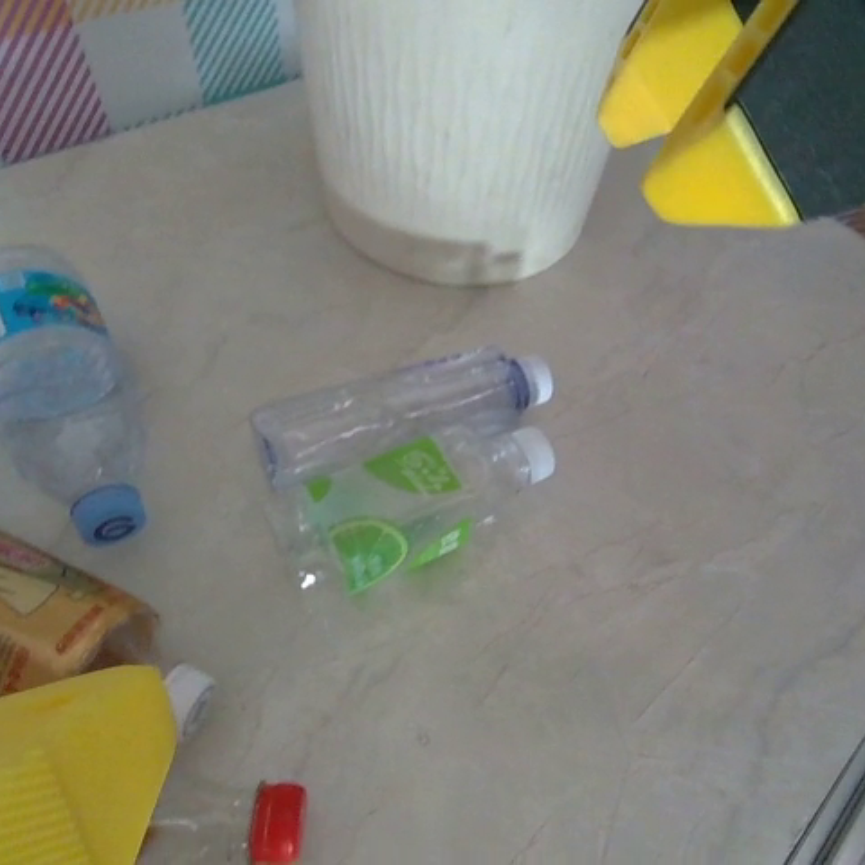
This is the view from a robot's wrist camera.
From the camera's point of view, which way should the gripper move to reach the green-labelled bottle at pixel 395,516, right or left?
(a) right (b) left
(b)
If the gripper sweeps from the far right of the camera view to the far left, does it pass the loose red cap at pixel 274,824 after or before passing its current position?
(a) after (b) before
(a)
